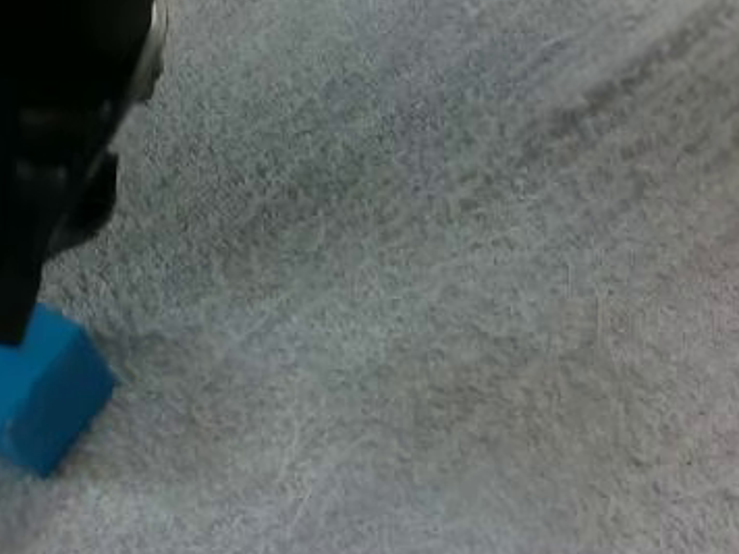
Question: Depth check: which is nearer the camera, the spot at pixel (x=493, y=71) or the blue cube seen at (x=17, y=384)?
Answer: The blue cube seen at (x=17, y=384), by the look of it.

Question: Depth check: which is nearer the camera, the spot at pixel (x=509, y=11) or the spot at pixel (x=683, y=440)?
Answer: The spot at pixel (x=683, y=440), by the look of it.

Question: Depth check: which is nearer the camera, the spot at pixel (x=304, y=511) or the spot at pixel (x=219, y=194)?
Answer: The spot at pixel (x=304, y=511), by the look of it.

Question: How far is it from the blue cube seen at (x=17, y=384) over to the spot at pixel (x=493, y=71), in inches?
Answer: Approximately 6.1 inches.

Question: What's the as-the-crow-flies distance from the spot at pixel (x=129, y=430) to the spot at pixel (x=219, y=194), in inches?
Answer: approx 2.7 inches

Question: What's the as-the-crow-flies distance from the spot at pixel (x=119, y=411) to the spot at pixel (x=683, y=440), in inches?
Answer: Somewhere around 5.3 inches.

